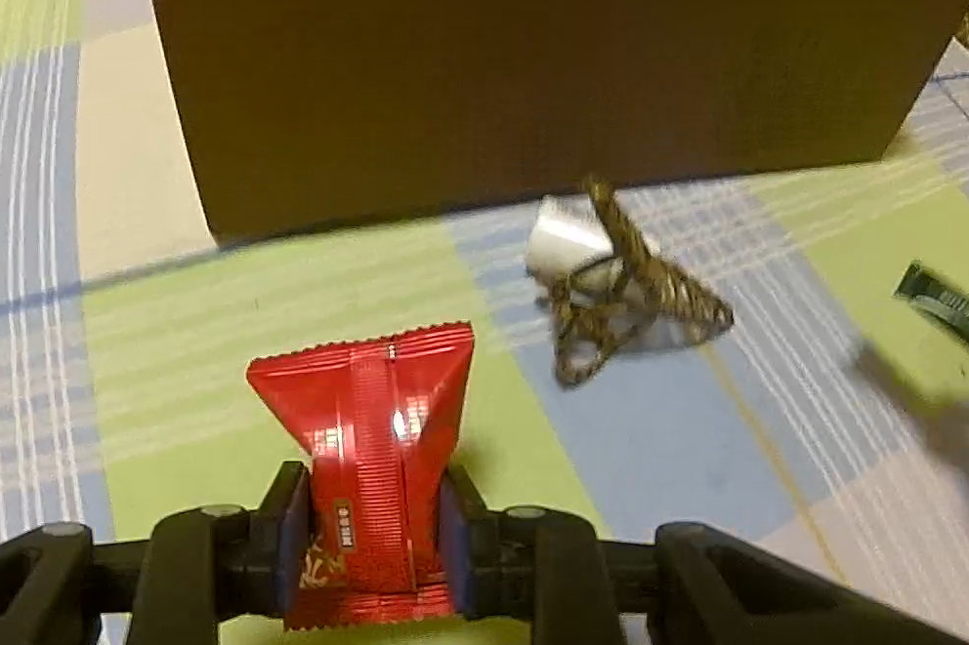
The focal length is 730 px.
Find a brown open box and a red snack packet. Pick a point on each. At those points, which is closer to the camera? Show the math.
Brown open box: at (550, 94), depth ≈ 24.5 cm
Red snack packet: at (369, 425), depth ≈ 14.6 cm
Comparison: 14.6 < 24.5
Answer: red snack packet
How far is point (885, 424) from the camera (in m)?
0.229
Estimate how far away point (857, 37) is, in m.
0.237
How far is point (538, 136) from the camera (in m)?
0.262
